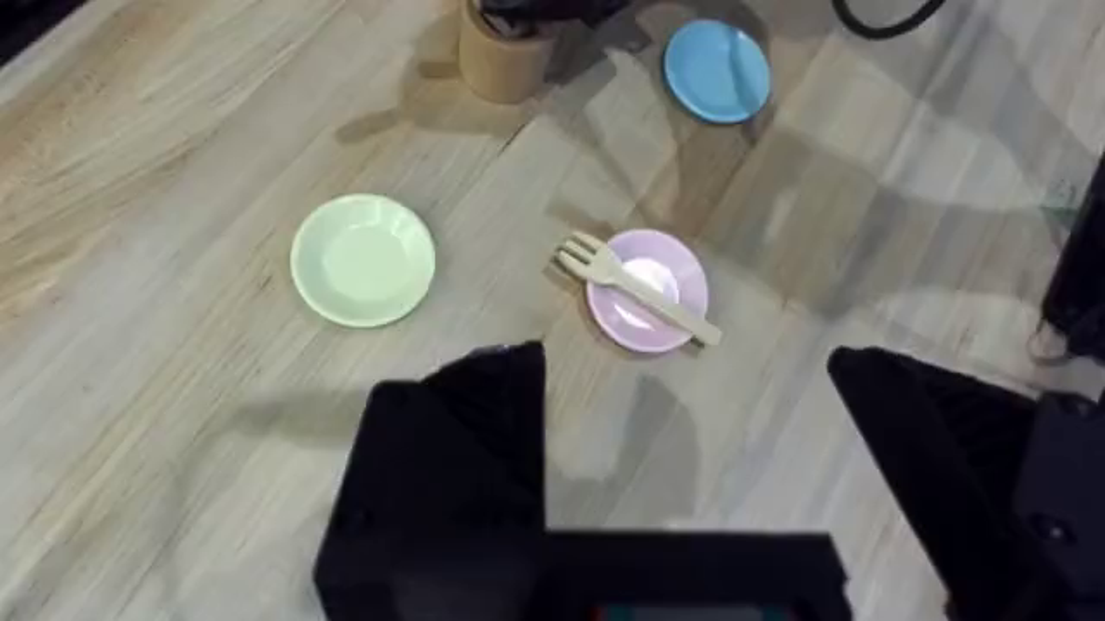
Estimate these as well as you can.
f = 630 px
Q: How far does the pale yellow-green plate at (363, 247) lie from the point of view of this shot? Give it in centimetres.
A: Approximately 36.6cm
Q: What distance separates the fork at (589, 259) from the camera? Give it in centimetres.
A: Approximately 38.0cm
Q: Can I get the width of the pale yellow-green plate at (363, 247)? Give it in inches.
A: Approximately 3.1in
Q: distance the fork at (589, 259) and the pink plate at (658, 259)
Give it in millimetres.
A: Approximately 50mm
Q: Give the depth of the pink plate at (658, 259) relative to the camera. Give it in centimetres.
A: Approximately 40.1cm
